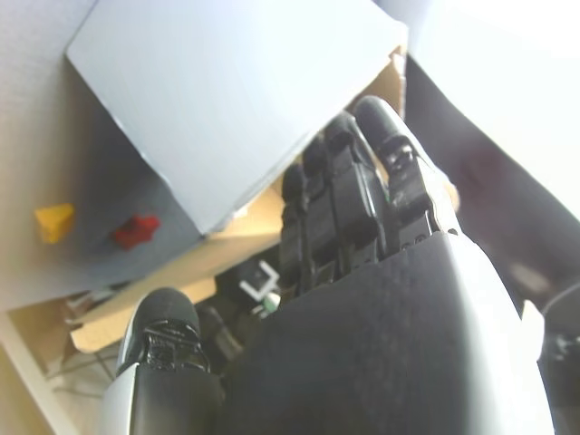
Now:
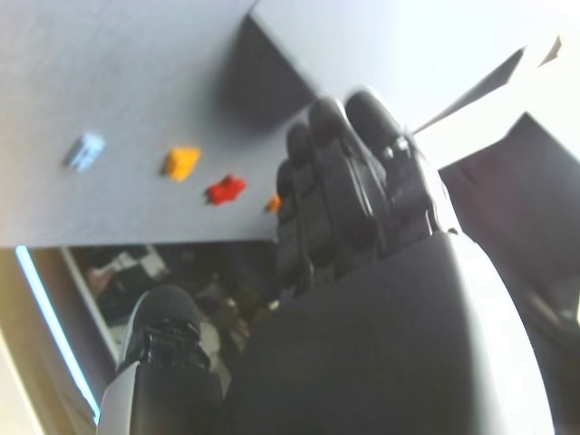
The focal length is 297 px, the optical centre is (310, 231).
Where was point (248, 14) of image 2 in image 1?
[65, 54]
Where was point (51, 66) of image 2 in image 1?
out of view
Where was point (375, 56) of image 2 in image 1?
[194, 109]
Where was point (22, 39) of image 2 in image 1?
out of view
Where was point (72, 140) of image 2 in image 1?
out of view
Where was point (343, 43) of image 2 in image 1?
[158, 92]
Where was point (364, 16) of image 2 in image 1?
[179, 57]
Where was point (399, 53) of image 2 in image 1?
[220, 105]
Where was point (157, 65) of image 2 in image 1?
out of view
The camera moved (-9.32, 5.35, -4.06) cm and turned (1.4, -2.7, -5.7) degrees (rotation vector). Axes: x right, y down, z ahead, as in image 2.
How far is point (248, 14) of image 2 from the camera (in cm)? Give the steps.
In image 1: (65, 54)
Lens distortion: small
Corrected for the turn = (65, 54) rotated by (-1.4, 2.7, 5.7) degrees = (108, 48)
Parallax in x = 108 - 248 = -140 px
Pixels from centre = 108 - 310 = -202 px
Depth = (focal length · move right - pixels from centre · move ahead) / parallax = (297 · (-9.32) - (-202) · (-4.06)) / (-140) = (-2768.04 - 820.12) / (-140) = -3588.16 / (-140) = 25.6 cm
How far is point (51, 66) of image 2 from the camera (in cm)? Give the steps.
In image 1: out of view, so can't triangulate
Estimated depth ≈ 19.5 cm
